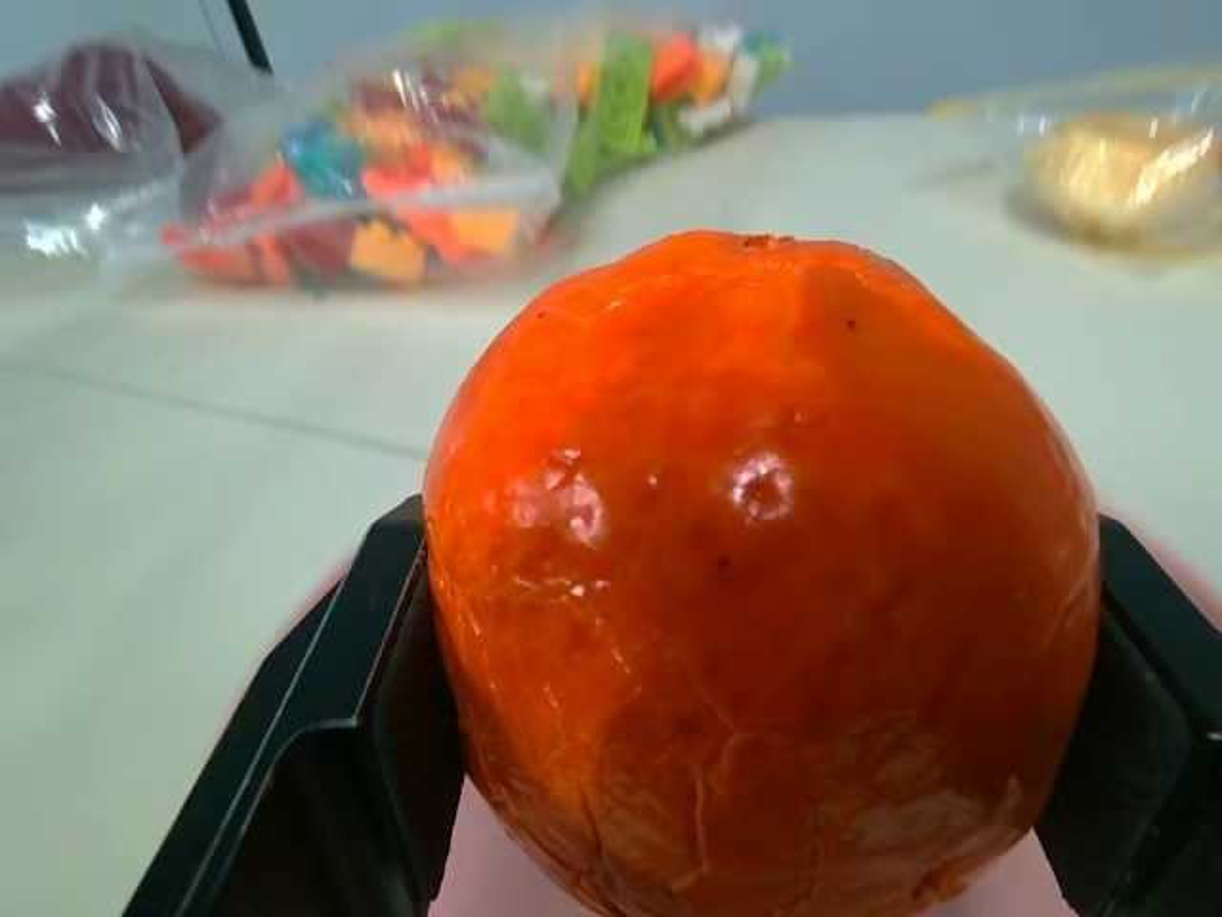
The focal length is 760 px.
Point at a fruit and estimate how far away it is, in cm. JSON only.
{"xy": [764, 574], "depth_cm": 5.4}
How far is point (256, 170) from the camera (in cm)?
39.8
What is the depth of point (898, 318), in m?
0.062
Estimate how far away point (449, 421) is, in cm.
7.1
